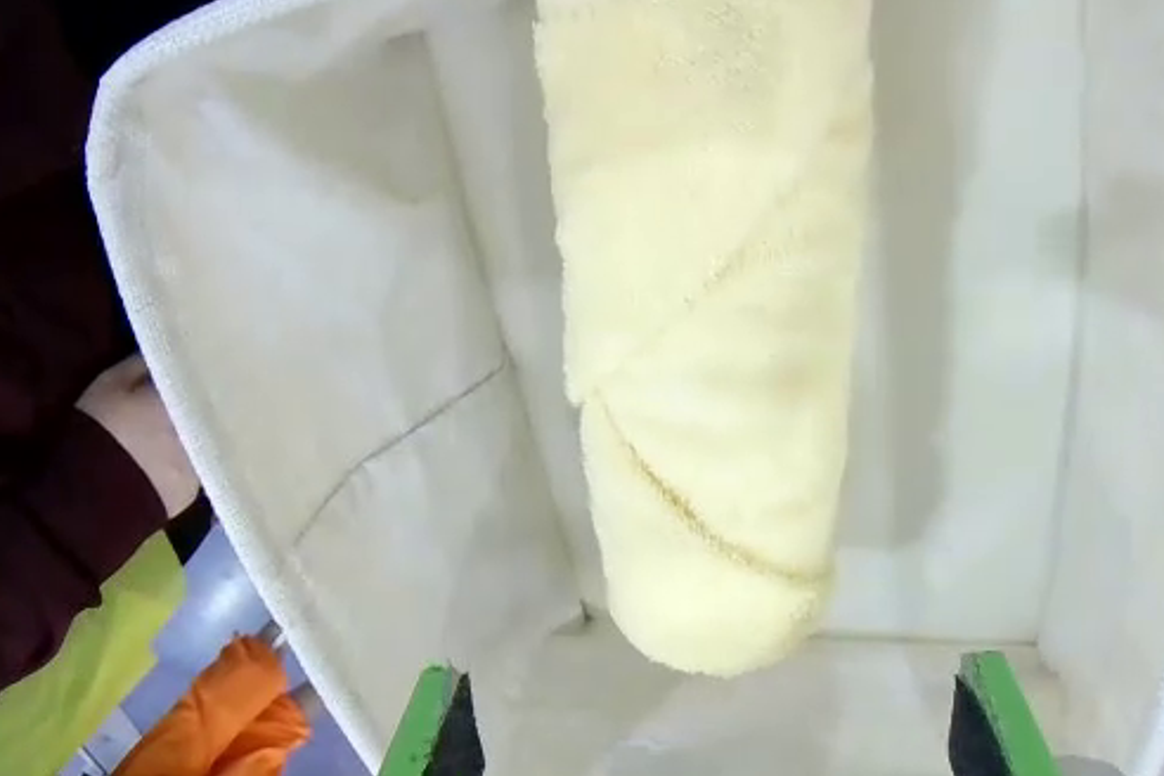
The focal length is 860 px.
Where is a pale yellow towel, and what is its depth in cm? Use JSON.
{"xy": [699, 46], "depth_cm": 16.9}
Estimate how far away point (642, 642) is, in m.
0.27
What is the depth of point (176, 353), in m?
0.16
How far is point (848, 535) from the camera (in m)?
0.32
